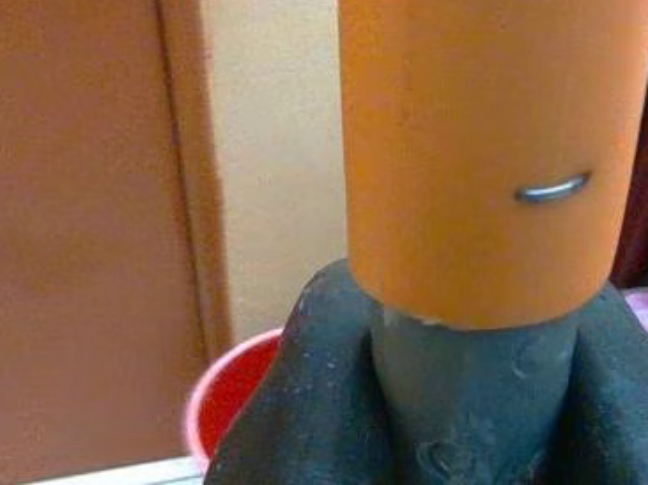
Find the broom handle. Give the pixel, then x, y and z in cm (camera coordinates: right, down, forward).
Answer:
(509, 80), at (1.4, -1.2, 5.3)

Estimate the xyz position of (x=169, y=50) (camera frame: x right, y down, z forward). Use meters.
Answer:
(-0.143, -0.179, 0.693)

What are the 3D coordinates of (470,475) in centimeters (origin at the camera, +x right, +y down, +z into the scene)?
(1.4, 2.3, 6.8)

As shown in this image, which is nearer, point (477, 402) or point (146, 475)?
point (477, 402)

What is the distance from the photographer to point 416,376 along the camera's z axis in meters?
0.064

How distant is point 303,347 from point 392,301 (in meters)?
0.014

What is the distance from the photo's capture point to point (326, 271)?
0.273 ft

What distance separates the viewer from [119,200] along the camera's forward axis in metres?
0.769

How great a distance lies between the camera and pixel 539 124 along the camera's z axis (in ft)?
0.175

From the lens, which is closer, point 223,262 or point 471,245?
point 471,245

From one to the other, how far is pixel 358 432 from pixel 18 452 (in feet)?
3.130

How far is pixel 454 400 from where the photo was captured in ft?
0.208

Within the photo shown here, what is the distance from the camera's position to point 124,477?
37.87 inches

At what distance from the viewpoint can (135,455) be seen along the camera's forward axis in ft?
3.132

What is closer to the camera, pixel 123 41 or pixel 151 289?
pixel 123 41

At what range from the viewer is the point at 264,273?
855 millimetres

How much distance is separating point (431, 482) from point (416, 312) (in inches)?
0.82

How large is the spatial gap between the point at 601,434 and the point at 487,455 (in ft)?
0.035
